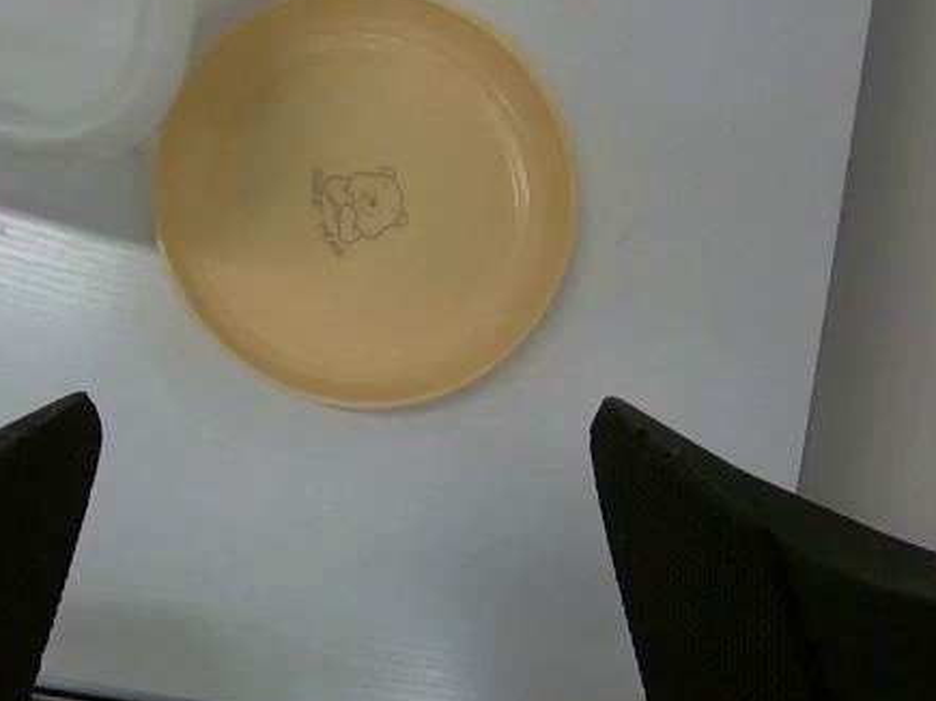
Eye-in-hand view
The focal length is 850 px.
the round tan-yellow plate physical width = 197 mm
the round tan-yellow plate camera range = 415 mm
